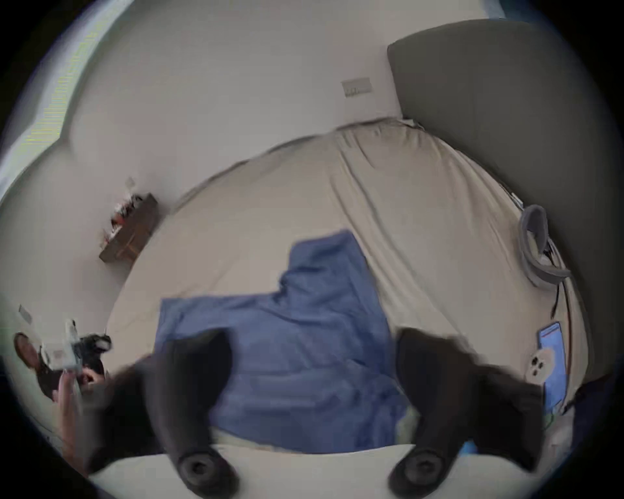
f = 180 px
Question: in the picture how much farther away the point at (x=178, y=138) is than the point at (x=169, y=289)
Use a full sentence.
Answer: Behind the point at (x=169, y=289), at a greater camera distance, sits the point at (x=178, y=138), by 0.453 metres.

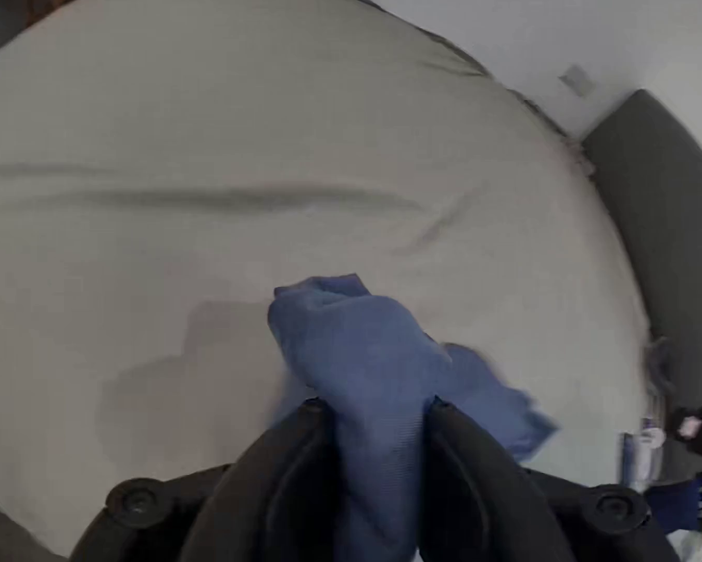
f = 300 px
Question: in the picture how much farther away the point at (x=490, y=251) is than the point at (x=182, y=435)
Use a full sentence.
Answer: Behind the point at (x=182, y=435), at a greater camera distance, sits the point at (x=490, y=251), by 0.217 metres.

